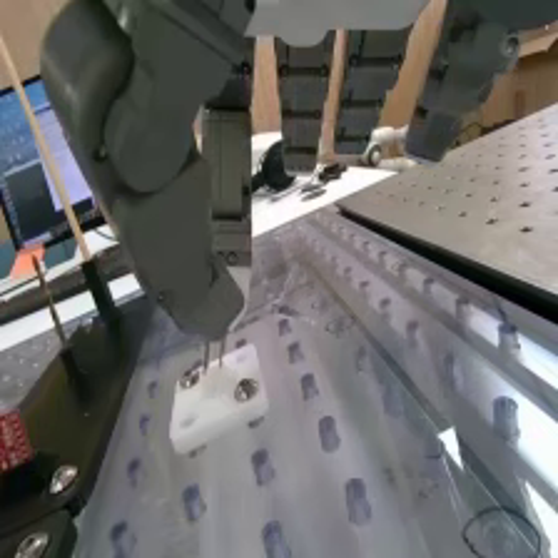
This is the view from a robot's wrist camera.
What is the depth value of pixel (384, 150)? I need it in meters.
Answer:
about 2.536 m
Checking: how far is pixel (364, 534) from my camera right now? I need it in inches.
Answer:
about 3.4 in
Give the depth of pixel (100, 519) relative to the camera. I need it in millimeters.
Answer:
about 120 mm
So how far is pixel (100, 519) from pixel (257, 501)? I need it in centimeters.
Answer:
about 6.0 cm
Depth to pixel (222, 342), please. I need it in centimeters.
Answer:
about 18.1 cm
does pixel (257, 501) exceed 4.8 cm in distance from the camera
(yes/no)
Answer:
yes
